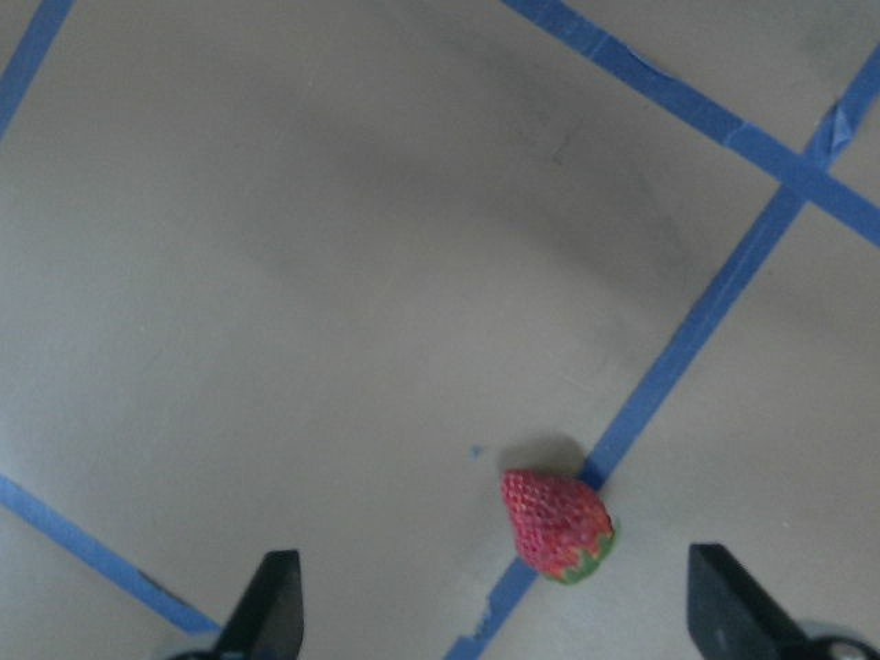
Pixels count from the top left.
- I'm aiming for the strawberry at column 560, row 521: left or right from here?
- I'd say right.
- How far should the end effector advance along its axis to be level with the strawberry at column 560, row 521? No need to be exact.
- Roughly 3 cm.
